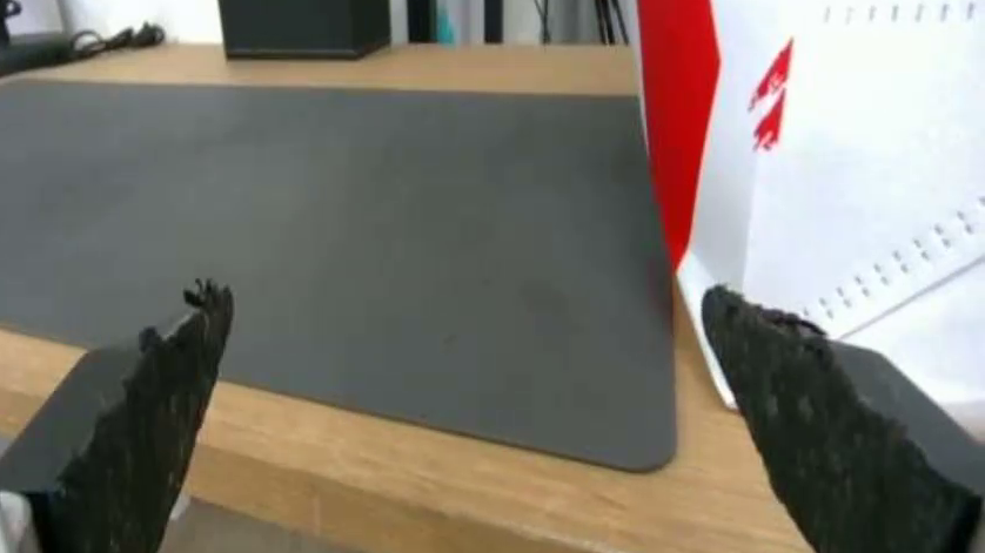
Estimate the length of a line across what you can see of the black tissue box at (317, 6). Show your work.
Actual size ≈ 22.9 cm
Edges: (220, 13), (388, 2)
Size in pixels = √((388 − 220)² + (13 − 2)²) = 168 px
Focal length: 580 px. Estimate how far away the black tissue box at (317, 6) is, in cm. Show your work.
Depth = focal length × actual size ÷ size in pixels = 580 × 22.9 ÷ 168 = 79.1 cm
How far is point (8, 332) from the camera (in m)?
0.257
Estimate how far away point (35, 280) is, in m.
0.292
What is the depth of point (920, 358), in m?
0.171
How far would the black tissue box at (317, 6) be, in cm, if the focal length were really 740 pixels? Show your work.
Depth = focal length × actual size ÷ size in pixels = 740 × 22.9 ÷ 168 = 100.9 cm
